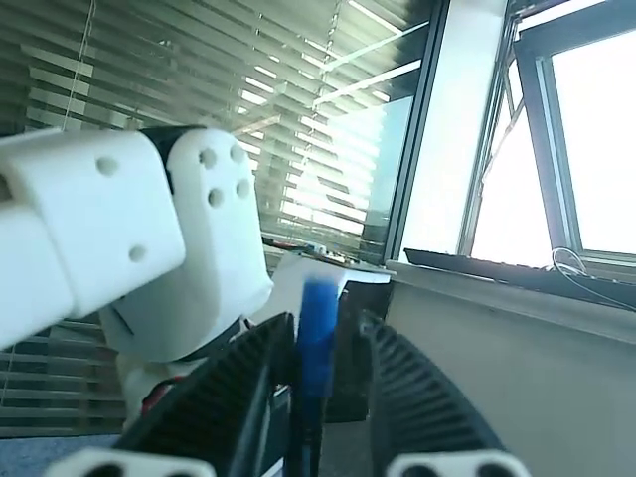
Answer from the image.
what is distance between point (449,198) and point (517,324)
I need it in cm. Roughly is fine. Say it as you would aloud. thirty centimetres
Point (371,363) is it farther from camera than point (517,324)? (Y/N) N
Measure point (371,363) to point (443,210), straight line. I need it in cm. Roughly is fine. Say it as you would aloud. seventy centimetres
How far is point (195,412) away from point (70,426), in cm? Roughly is fine. Say it as you would aloud. sixty-two centimetres
Along the viewing direction, how far away is point (443,210), in cm? Roughly is fine. Say it as you would aloud. seventy-seven centimetres
Range to point (70,426), in cm? Roughly is fine. Say it as you would aloud. fifty-eight centimetres
Compute the depth of point (449,198) in camera coordinates. I need it in cm. Roughly is fine. Say it as you would aloud. seventy-eight centimetres
Tell me the distance from the camera to point (195,412). I need it in cm. Roughly is fine. Say it as you would aloud. nine centimetres
